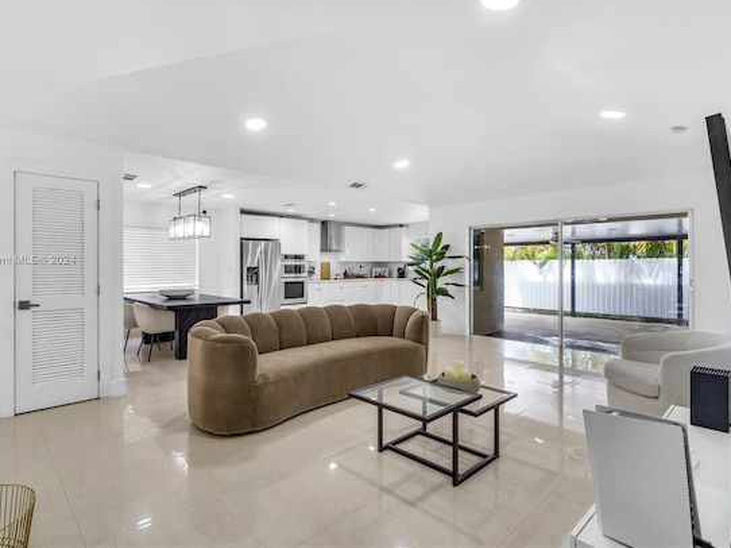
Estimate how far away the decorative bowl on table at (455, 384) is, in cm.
287.7
